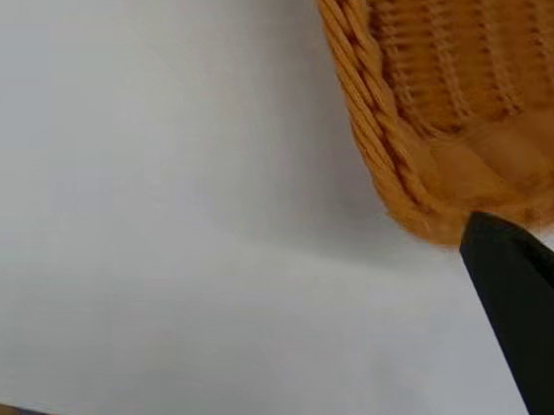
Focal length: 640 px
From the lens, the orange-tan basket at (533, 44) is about 33.4cm away.
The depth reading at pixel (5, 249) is 31.3cm.
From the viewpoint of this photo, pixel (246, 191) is 32.5cm away.
